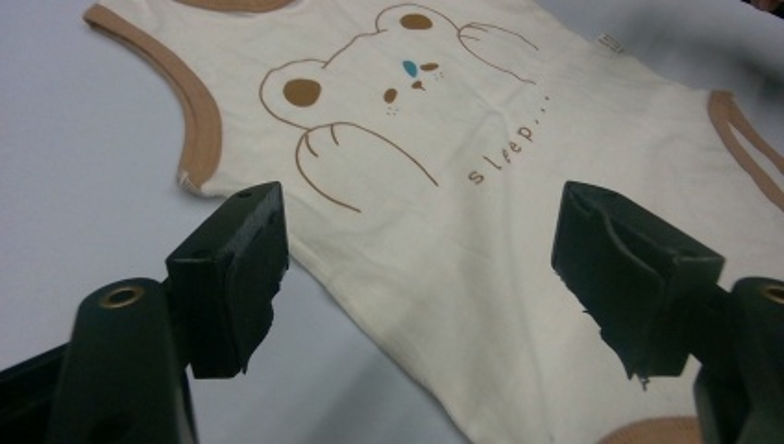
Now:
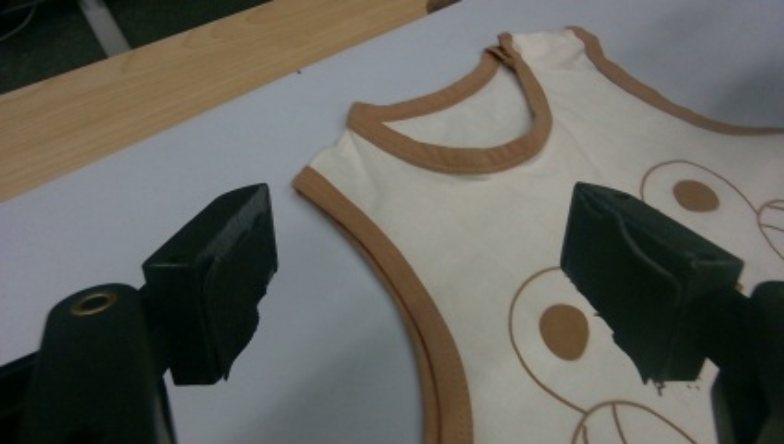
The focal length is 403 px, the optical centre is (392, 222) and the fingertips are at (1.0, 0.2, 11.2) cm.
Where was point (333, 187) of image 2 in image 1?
[121, 18]
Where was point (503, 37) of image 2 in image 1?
out of view
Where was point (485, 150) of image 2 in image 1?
out of view
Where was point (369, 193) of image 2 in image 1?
[152, 22]
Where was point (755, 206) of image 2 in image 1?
[457, 25]
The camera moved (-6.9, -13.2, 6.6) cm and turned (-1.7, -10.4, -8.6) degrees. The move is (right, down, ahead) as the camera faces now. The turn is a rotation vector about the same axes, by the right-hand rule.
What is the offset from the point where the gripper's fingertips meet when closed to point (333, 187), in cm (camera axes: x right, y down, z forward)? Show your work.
In image 1: (121, 18)
Lens distortion: small
With the camera's turn undone = (121, 18) rotated by (1.7, 10.4, 8.6) degrees = (244, -8)
Shift in y = -8 − 187 = -195 px
Pixels from centre = -8 − 222 = -230 px
Depth = (focal length × move down − pixels from centre × move ahead) / shift = (403 × (-13.2) − (-230) × 6.6) / (-195) = (-5319.6 − (-1518)) / (-195) = -3801.6 / (-195) = 19.5 cm
Right of the camera = (x − centre x) × depth / focal length = (333 − 392) × 19.5 / 403 = -2.9 cm
Down from the camera = (y − centre y) × depth / focal length = (187 − 222) × 19.5 / 403 = -1.7 cm
From the fingertips = (right, down, depth) − fingertips = (-2.9, -1.7, 19.5) − (1.0, 0.2, 11.2) = (-3.9, -1.9, 8.3) cm
Between the fingers? no
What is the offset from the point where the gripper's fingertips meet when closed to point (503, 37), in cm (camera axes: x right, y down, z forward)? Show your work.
In image 1: out of view, so can't triangulate
Depth by eye ≈ 25.2 cm
Right of the camera = (x − centre x) × depth / focal length = (503 − 392) × 25.2 / 403 = 6.9 cm
Down from the camera = (y − centre y) × depth / focal length = (37 − 222) × 25.2 / 403 = -11.6 cm
From the fingertips = (right, down, depth) − fingertips = (6.9, -11.6, 25.2) − (1.0, 0.2, 11.2) = (5.9, -11.8, 14.0) cm
Between the fingers? no
